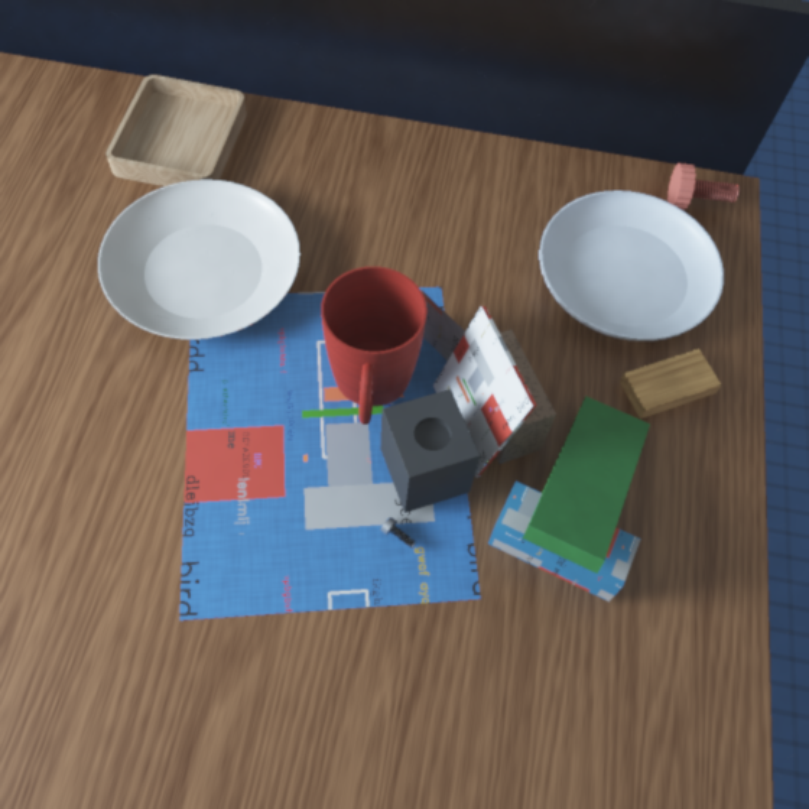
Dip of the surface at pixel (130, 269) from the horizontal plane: 25°
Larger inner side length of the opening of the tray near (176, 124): 123 millimetres
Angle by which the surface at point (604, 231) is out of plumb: 87°
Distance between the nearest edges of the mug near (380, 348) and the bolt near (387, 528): 84 millimetres
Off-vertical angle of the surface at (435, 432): 89°
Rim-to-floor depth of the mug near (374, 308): 107 millimetres
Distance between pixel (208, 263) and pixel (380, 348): 202 millimetres
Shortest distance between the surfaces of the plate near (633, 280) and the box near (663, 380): 20 millimetres
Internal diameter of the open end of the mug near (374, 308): 86 millimetres
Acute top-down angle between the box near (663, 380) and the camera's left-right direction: 21°
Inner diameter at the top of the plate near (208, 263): 194 millimetres
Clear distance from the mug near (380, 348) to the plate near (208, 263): 70 millimetres
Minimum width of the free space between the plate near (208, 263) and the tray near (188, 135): 6 millimetres
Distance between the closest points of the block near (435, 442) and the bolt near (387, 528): 13 millimetres
